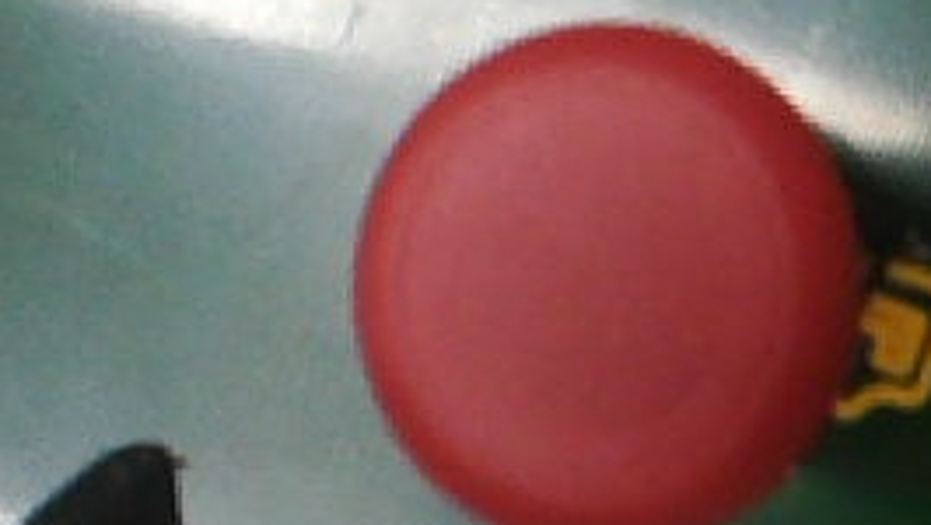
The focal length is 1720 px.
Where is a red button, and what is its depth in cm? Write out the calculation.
Position in the image: (607, 260)
Endpoints: (425, 106), (789, 470)
Span in the image = sqrt((789 - 425)^2 + (470 - 106)^2) = 515 px
True span: about 3.7 cm
Distance from the camera = focal length * true span / span in the image = 1720 * 3.7 / 515 = 12.4 cm
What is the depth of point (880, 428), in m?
0.195
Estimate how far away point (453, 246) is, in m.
0.123
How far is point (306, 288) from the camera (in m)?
0.205
